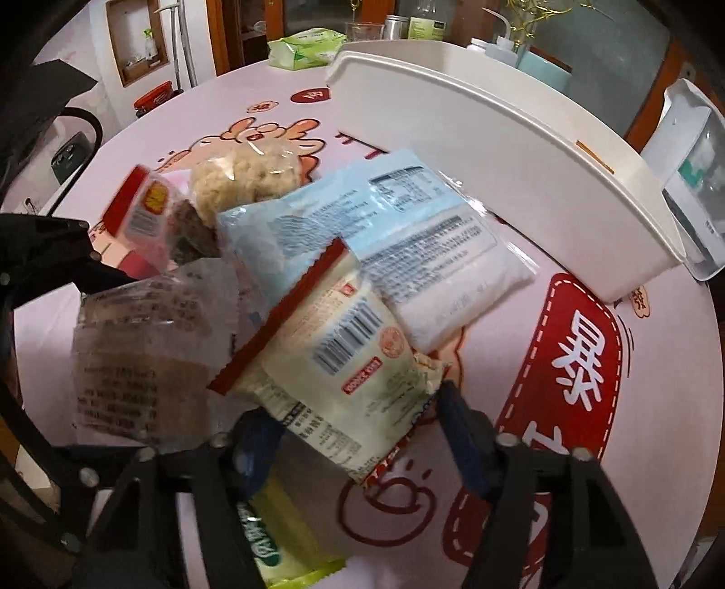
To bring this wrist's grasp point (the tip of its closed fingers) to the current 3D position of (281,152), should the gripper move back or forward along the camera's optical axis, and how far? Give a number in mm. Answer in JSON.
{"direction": "forward", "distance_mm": 29}

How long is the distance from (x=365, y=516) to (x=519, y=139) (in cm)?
21.5

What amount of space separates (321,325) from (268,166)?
127mm

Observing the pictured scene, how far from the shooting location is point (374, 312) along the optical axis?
9.3cm

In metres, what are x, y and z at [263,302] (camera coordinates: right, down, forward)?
(-0.044, -0.004, 0.117)

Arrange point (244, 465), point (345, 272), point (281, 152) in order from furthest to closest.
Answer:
point (281, 152) → point (345, 272) → point (244, 465)

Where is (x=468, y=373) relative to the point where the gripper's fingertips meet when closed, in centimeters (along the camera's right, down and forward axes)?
(5.2, -0.5, 0.2)

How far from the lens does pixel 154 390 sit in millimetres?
77

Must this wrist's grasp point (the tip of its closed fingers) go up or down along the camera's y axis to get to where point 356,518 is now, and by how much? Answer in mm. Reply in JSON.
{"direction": "down", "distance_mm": 56}

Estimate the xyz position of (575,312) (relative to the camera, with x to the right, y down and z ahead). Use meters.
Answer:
(0.149, 0.001, 0.153)

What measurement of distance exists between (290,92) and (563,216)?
1.133 ft

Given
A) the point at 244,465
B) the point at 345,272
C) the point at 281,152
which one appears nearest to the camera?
the point at 244,465

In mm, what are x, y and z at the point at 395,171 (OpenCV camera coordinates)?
(19, -86, 152)

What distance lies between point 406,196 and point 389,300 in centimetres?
6.7

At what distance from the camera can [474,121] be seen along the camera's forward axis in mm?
131

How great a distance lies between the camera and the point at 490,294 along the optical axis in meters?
0.131

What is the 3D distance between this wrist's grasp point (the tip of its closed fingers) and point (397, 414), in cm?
3.1

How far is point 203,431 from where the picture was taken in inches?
3.49

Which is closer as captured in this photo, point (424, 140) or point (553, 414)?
point (553, 414)

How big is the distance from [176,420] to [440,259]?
5.28 inches

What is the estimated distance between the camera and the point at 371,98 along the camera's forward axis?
16.2 cm

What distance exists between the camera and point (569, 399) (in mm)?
127

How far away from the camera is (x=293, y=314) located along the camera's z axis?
8.4cm

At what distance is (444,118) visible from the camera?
0.143 metres

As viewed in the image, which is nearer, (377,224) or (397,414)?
(397,414)

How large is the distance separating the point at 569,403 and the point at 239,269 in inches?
7.89

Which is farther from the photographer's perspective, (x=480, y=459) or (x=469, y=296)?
(x=469, y=296)
